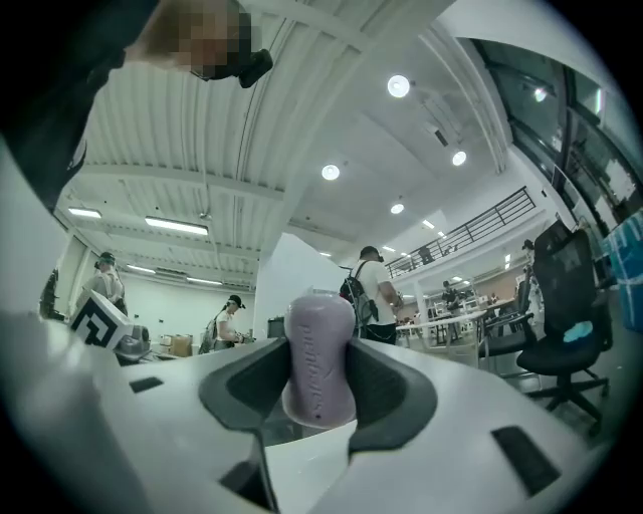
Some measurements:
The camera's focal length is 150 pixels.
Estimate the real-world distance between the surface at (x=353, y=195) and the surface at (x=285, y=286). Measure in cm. 408.4 cm
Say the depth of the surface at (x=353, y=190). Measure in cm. 504.9 cm
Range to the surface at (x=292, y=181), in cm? 149.3 cm
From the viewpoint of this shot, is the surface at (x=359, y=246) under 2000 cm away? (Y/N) Y
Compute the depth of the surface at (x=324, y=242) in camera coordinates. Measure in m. 7.935 m
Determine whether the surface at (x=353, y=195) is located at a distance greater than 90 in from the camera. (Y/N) Y
